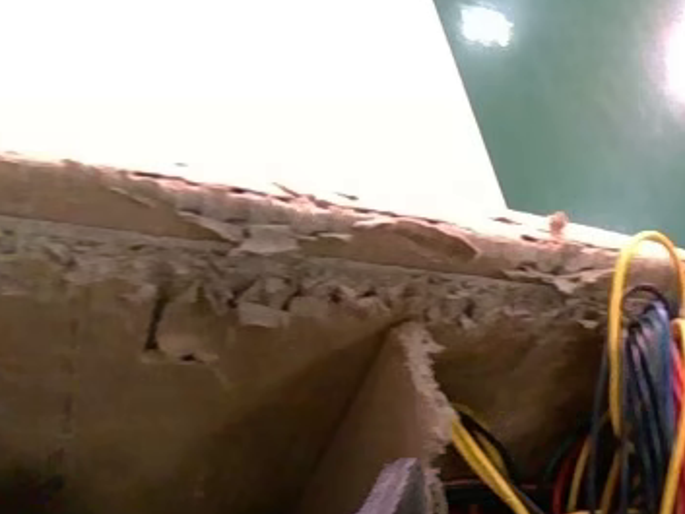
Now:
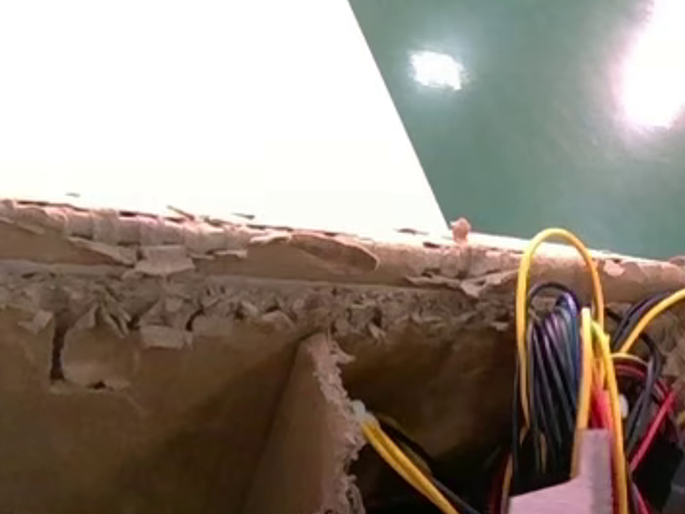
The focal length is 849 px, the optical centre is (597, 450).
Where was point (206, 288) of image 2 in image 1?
[306, 269]
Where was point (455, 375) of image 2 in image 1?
[534, 368]
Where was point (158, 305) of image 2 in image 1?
[258, 284]
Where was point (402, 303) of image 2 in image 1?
[495, 295]
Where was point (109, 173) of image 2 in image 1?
[171, 118]
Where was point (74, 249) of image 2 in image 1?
[183, 223]
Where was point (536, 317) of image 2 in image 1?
[628, 320]
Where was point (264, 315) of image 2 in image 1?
[360, 299]
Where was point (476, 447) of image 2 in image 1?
[542, 438]
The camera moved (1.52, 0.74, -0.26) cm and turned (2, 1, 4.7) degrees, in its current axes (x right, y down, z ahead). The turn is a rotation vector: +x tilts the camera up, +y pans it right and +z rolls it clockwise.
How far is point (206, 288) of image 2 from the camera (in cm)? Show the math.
Same point in image 1: (306, 269)
Lens distortion: small
With the camera's turn undone = (306, 269) rotated by (-2, -1, -4.7) degrees = (279, 324)
Shift in x = 279 - 206 = 73 px
Pixels from centre = 279 - 597 = -318 px
Depth = (focal length * move right - pixels from centre * move ahead) / shift = (849 * 1.52 - (-318) * (-0.26)) / 73 = (1290.48 - 82.68) / 73 = 1207.8 / 73 = 16.5 cm
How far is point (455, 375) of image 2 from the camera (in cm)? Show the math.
Same point in image 1: (534, 368)
Lens distortion: small
With the camera's turn undone = (534, 368) rotated by (-2, -1, -4.7) degrees = (514, 404)
Shift in x = 514 - 455 = 59 px
Pixels from centre = 514 - 597 = -83 px
Depth = (focal length * move right - pixels from centre * move ahead) / shift = (849 * 1.52 - (-83) * (-0.26)) / 59 = (1290.48 - 21.58) / 59 = 1268.9 / 59 = 21.5 cm
